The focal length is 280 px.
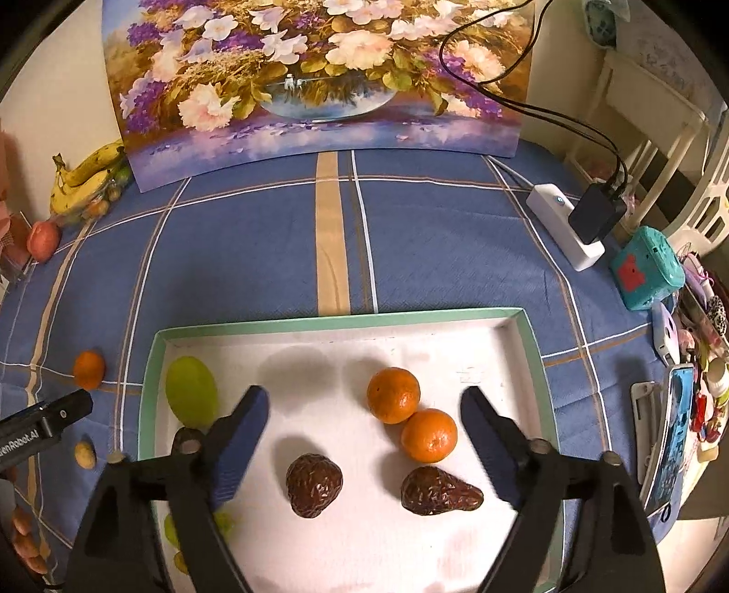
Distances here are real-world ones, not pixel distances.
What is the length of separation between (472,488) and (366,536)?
0.076 m

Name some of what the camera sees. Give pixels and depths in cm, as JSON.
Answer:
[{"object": "tray", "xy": [345, 321], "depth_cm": 18.9}]

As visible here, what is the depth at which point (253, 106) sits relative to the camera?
0.898 feet

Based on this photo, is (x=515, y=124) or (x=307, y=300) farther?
(x=515, y=124)

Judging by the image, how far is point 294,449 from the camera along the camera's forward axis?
164 millimetres

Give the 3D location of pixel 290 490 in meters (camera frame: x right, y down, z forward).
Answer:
(-0.043, 0.112, 0.132)

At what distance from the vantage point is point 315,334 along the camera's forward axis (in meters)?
0.197

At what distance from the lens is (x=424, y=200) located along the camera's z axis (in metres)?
0.286

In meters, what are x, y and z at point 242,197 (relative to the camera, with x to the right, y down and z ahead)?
(-0.139, -0.115, 0.287)

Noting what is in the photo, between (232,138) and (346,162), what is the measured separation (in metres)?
0.157

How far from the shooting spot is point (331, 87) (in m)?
0.272

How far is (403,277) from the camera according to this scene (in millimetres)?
233

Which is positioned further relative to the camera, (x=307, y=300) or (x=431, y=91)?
(x=431, y=91)

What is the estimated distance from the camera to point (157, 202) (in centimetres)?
29.7

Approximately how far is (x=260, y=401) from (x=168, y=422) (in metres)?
0.148

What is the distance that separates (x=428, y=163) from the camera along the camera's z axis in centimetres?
32.9

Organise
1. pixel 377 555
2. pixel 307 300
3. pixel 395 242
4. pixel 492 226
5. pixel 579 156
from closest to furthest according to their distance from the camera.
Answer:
pixel 377 555, pixel 307 300, pixel 395 242, pixel 492 226, pixel 579 156

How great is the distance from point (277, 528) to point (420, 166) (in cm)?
39.2
